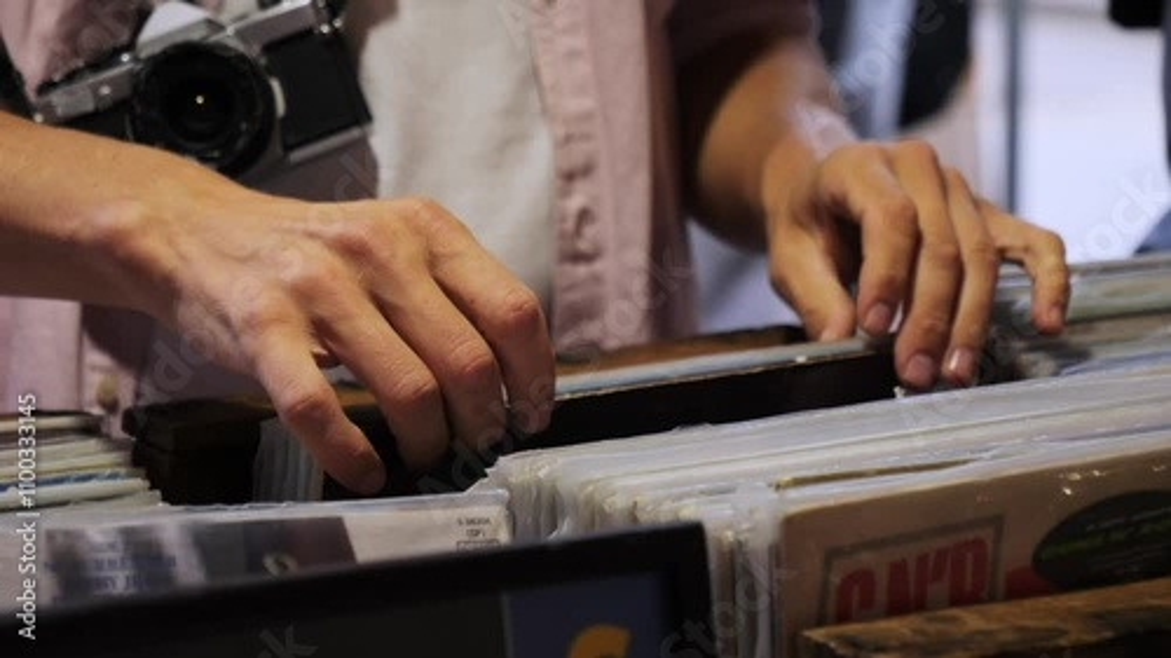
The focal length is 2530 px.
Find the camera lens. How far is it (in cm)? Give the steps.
Pixel: (204, 106)
Opposite edges: (137, 76), (270, 132)
Apparent span = √((270 - 137)² + (132 - 76)²) = 144 px
Real span ≈ 6.0 cm
Distance from the camera = focal length × real span / apparent span = 2530 × 6.0 / 144 = 105.4 cm
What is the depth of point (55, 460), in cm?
81.5
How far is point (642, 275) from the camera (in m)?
1.16
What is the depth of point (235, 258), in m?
0.84
